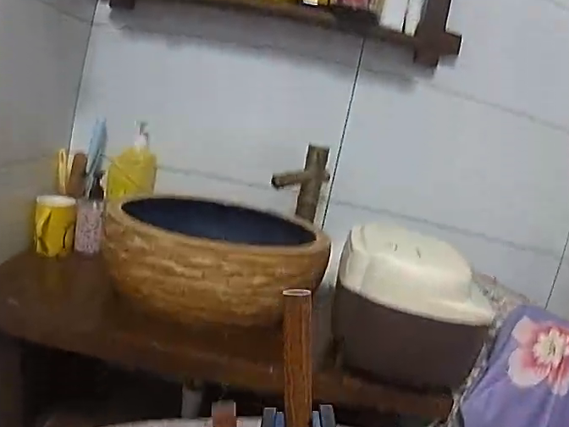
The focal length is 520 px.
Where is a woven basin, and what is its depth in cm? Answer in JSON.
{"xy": [201, 262], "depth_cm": 69.3}
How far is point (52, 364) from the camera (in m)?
0.846
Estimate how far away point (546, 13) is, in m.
0.978
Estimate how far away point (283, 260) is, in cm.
73.3
